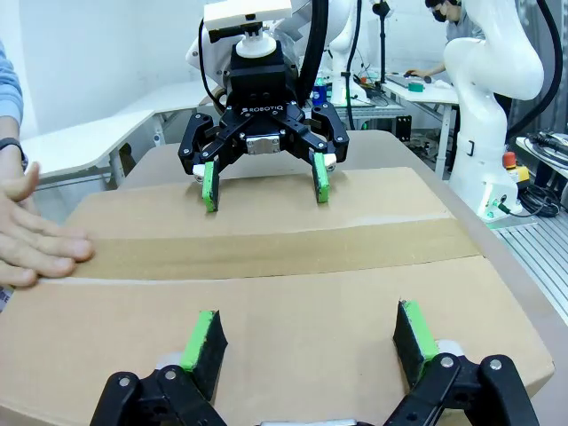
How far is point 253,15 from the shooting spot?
0.216 metres

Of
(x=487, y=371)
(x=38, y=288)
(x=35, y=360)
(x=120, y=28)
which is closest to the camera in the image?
(x=487, y=371)

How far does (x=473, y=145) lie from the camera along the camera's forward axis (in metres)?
0.583

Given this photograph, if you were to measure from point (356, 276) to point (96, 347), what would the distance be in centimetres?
15.9

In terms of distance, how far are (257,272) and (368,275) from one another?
0.068 m

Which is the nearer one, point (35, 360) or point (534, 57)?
point (35, 360)

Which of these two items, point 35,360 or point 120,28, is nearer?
point 35,360

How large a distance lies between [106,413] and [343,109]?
1.634m

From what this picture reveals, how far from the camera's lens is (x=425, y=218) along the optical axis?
22.8 centimetres

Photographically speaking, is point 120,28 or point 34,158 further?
point 120,28

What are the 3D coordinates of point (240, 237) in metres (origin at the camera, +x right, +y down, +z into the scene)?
(-0.035, 0.006, 0.225)

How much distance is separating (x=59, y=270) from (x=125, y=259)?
57 millimetres

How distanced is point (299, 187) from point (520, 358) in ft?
0.700

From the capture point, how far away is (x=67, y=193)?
1.428 meters

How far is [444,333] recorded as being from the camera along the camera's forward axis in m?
0.143

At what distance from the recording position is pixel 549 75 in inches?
78.76

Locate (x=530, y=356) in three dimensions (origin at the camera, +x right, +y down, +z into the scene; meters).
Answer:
(0.120, 0.064, 0.120)

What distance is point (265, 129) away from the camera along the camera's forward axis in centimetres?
27.4

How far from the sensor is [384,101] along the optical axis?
1621mm

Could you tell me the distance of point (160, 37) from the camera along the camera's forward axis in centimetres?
241.4

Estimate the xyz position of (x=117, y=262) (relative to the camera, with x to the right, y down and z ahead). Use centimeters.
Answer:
(-12.7, 2.4, 21.1)

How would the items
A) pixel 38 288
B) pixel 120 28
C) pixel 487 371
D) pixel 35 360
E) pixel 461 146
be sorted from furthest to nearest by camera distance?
pixel 120 28
pixel 461 146
pixel 38 288
pixel 35 360
pixel 487 371

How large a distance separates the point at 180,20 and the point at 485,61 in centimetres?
279.7
